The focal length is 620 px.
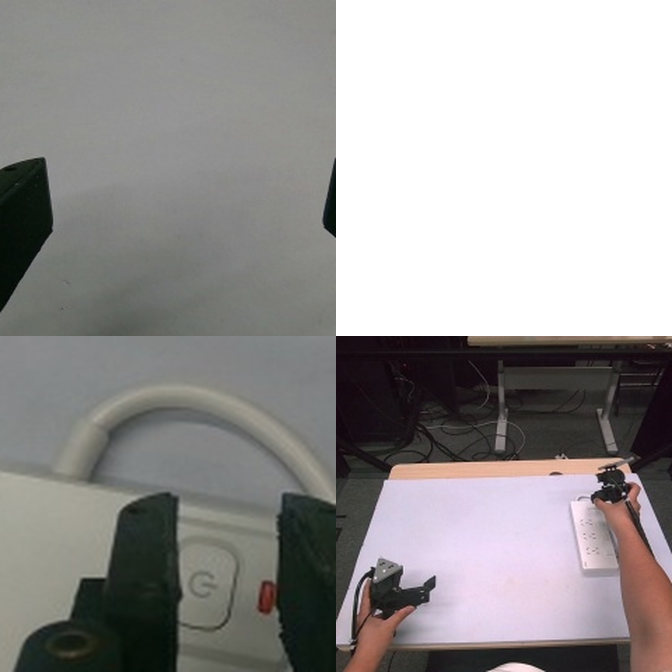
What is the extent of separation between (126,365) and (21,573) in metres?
0.074

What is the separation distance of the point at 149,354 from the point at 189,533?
0.225 feet

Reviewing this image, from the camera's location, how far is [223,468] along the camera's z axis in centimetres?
16.8

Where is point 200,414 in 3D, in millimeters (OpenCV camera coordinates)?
(9, -25, 173)

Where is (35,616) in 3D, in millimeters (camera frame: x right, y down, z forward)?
(-28, 24, 133)

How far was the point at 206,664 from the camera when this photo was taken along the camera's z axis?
0.128 metres

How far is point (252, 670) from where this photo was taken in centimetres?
12.7

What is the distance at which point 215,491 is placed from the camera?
0.546 feet

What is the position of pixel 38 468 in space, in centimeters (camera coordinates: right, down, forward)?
(-3.6, -1.0, 17.1)

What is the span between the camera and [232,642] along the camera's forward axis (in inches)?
5.05

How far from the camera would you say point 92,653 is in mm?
68

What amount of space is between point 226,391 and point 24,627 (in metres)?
0.087

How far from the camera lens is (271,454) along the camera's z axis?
16.9 cm

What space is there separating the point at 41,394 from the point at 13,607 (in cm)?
7.0

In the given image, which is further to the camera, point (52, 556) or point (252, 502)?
point (252, 502)

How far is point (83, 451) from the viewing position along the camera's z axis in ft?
0.532

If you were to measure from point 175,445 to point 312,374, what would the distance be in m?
0.045

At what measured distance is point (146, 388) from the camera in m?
0.167

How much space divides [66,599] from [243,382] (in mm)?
82

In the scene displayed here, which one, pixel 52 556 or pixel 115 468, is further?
pixel 115 468
